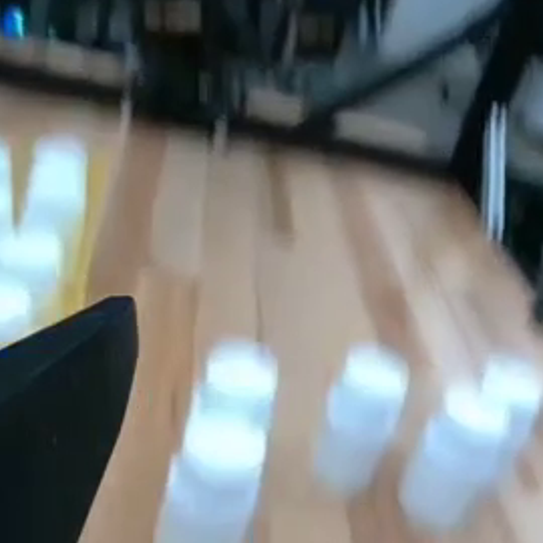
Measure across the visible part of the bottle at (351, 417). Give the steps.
Physical size: about 3.6 cm
Edges: (326, 411), (394, 430)
Size in pixels = sqrt((394 - 326)^2 + (430 - 411)^2) = 71 px
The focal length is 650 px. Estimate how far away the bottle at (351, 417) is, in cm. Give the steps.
Depth = focal length * physical size / size in pixels = 650 * 3.6 / 71 = 33.0 cm
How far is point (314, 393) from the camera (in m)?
0.42
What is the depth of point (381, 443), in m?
0.34
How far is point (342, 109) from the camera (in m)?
0.79
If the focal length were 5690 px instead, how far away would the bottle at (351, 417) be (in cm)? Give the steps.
Depth = focal length * physical size / size in pixels = 5690 * 3.6 / 71 = 288.5 cm
